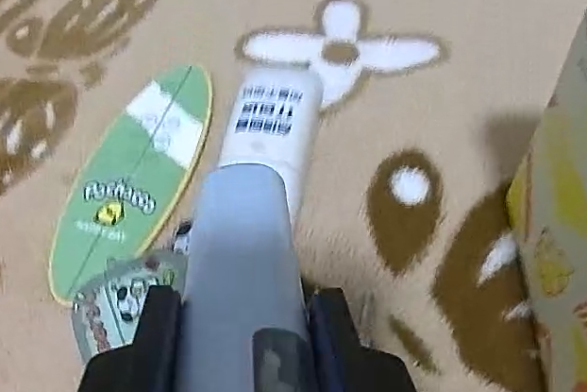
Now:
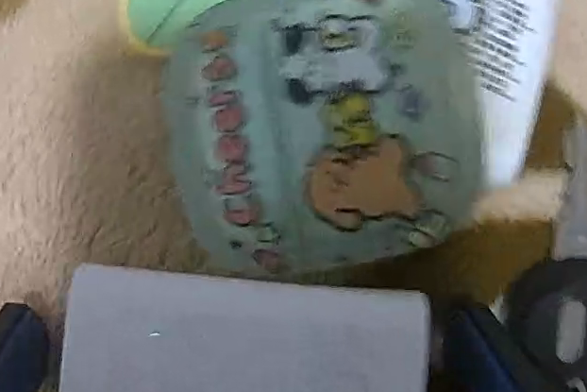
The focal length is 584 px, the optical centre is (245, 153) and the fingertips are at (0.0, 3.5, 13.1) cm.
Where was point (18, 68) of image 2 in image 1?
[2, 319]
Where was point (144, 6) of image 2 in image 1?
[61, 280]
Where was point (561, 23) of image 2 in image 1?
[295, 237]
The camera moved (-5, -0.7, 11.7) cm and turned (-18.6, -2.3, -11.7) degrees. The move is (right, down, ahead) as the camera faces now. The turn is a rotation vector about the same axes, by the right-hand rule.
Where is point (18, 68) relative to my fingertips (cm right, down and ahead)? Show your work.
Match in image 1: (2, 319)
Lens distortion: too large to triangulate
Depth by eye ≈ 14.1 cm
Right of the camera ≈ -5.8 cm
Down from the camera ≈ -2.2 cm
From the fingertips = (right, down, depth) − fingertips = (-5.8, -2.2, 14.1) − (0.0, 3.5, 13.1) = (-5.8, -5.7, 1.0) cm
If I closed now, would that point be between the fingertips? no
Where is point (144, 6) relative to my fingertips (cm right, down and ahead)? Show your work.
Match in image 1: (61, 280)
Lens distortion: too large to triangulate
Depth by eye ≈ 13.6 cm
Right of the camera ≈ -2.4 cm
Down from the camera ≈ -3.6 cm
From the fingertips = (right, down, depth) − fingertips = (-2.4, -3.6, 13.6) − (0.0, 3.5, 13.1) = (-2.4, -7.1, 0.5) cm
If I closed now, would that point be between the fingertips? no
